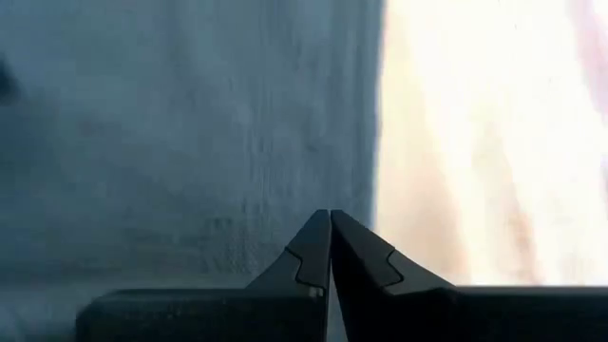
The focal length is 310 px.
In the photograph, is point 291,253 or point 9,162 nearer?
point 291,253

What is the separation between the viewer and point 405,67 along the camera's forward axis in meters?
0.175

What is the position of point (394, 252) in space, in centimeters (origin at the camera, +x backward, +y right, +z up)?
(-7.2, 2.1, -1.9)

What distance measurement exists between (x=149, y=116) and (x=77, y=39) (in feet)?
0.167

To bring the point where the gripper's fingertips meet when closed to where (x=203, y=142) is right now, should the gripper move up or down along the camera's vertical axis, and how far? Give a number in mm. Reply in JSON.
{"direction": "up", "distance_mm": 33}

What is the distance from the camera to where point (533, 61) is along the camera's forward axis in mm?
186

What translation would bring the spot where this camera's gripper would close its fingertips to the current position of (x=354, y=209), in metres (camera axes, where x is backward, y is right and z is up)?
(-0.053, 0.016, -0.001)

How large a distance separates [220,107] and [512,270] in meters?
0.185

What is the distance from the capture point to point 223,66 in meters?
0.158

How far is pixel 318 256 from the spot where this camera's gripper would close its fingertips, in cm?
4.0

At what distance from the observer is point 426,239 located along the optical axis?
0.551ft

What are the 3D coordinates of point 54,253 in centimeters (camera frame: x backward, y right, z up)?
(-13.8, -11.3, -3.7)

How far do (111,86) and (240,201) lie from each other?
0.084 metres

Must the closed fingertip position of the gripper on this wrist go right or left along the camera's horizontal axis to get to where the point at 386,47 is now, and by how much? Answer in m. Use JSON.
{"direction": "right", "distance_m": 0.036}

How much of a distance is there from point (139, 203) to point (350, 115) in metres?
0.115

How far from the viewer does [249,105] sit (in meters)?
0.158

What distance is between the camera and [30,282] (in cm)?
13.5

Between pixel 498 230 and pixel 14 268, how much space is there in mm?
243

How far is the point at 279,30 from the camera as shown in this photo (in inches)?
6.47

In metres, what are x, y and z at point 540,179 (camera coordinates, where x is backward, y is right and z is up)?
(-0.181, 0.140, -0.004)

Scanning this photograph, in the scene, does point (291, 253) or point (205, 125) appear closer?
point (291, 253)

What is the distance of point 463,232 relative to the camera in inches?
6.76

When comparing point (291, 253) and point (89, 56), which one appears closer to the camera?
point (291, 253)

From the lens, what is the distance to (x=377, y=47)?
173 mm

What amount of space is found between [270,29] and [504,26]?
0.143 meters
